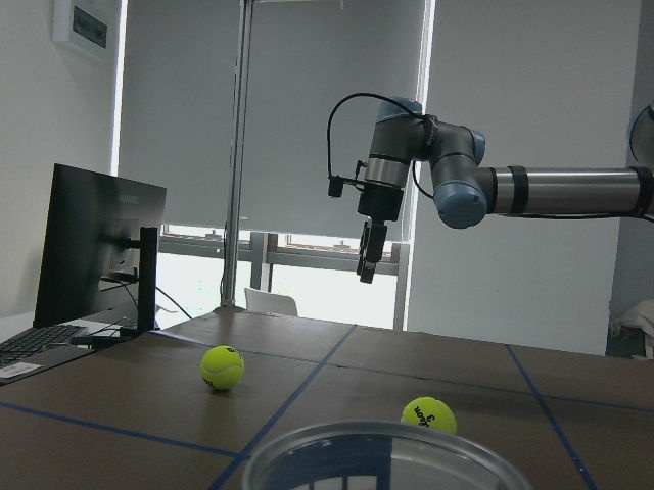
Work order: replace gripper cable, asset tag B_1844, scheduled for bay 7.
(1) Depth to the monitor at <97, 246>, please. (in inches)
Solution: 41.4 inches
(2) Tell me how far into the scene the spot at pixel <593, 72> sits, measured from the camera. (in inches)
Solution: 92.6 inches
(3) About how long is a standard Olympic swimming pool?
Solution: An Olympic swimming pool is 50 metres long.
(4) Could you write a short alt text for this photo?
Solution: A robot arm reaches over a brown table with two tennis balls and a clear, round-rimmed object on it.
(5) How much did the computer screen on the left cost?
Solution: I can't tell from the photo.
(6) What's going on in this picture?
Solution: A robot arm hangs over a brown table marked with blue lines, where yellow-green tennis balls sit near a clear rounded object, with a monitor and keyboard off to the left and tall blinds behind.
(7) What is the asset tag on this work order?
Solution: The asset tag is B_1844.
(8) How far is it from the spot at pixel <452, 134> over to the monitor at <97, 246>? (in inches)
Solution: 30.9 inches
